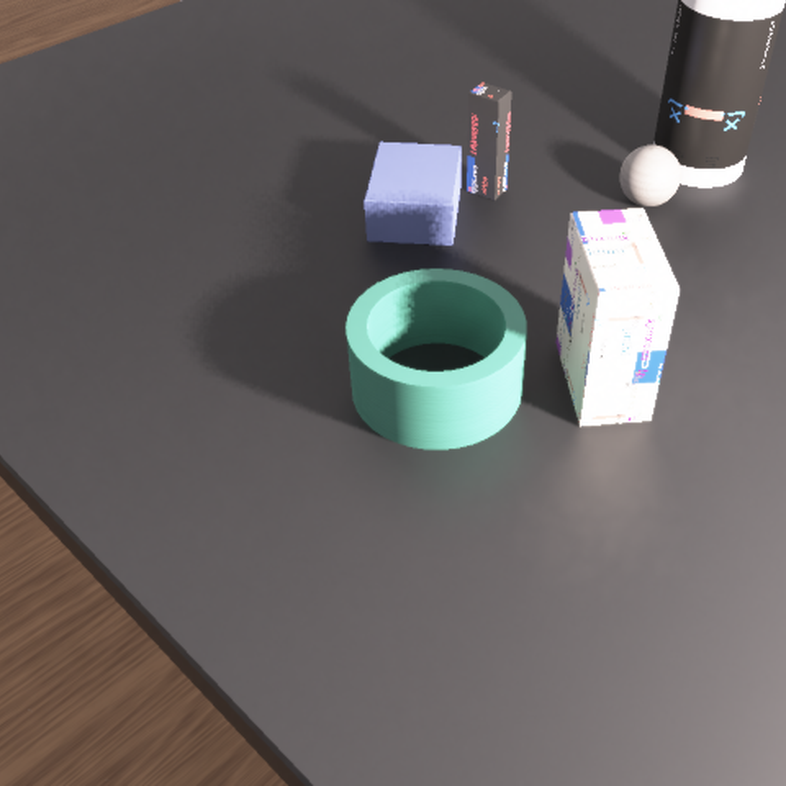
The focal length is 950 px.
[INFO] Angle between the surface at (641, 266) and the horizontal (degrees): 0
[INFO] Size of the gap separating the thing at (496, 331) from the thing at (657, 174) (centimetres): 17.4
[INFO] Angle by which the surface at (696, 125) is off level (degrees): 90
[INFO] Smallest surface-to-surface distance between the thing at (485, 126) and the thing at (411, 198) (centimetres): 0.5
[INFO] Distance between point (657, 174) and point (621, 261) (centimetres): 20.0
